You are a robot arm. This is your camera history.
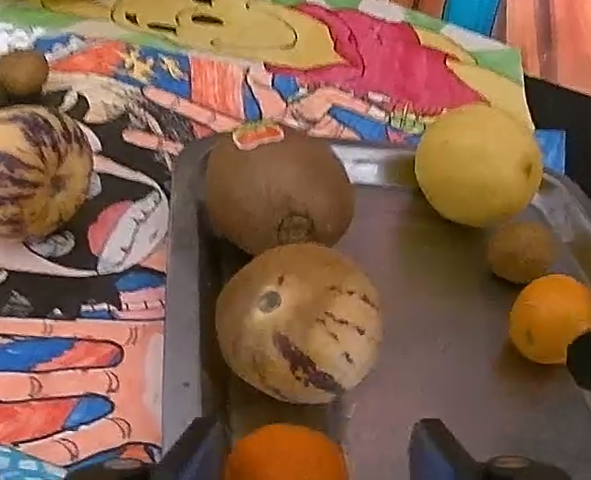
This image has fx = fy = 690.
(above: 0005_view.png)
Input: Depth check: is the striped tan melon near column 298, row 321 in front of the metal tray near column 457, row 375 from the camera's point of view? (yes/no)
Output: yes
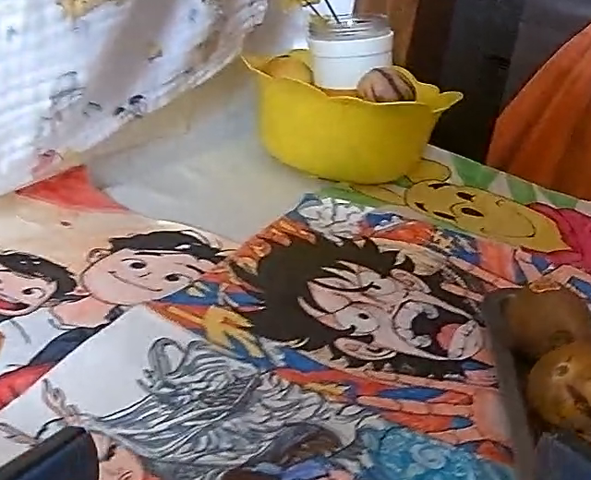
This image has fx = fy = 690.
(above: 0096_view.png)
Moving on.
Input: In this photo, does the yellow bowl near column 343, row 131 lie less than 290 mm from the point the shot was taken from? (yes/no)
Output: no
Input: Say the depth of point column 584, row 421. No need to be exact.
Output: Roughly 332 mm.
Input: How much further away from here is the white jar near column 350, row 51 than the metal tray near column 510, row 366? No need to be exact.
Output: Close to 230 mm.
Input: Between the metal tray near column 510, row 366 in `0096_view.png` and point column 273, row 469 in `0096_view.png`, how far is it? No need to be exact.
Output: About 167 mm.
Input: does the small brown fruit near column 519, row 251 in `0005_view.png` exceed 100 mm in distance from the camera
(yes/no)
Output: yes
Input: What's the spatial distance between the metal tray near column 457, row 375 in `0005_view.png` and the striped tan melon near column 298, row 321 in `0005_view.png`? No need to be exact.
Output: Best guess: 76 mm.
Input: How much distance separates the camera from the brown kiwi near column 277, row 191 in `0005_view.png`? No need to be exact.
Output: About 241 mm from the camera.
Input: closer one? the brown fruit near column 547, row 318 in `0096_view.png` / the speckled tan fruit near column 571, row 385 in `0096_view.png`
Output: The speckled tan fruit is nearer.
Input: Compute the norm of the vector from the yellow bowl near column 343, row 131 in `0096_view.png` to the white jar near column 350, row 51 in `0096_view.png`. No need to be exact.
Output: I'd say 75 mm.
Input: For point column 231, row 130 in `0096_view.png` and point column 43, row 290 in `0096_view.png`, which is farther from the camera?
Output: Point column 231, row 130 in `0096_view.png` is further.
